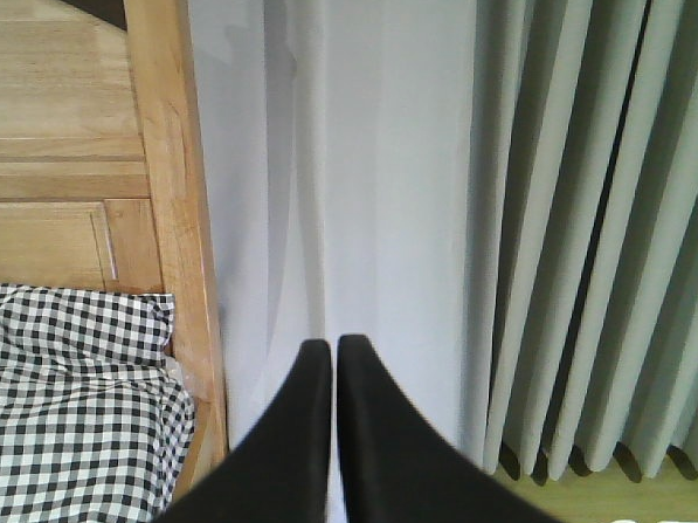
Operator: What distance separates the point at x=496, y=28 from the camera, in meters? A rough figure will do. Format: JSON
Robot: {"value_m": 0.88}
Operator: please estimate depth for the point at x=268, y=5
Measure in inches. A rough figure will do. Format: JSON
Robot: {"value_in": 31}
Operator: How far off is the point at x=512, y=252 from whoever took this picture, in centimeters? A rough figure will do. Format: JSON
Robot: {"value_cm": 107}
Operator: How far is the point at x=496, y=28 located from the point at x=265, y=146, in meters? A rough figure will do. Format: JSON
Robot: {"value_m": 0.39}
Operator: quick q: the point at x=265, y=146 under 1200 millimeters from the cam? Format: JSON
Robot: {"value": true}
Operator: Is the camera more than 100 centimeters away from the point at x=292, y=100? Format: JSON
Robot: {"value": false}
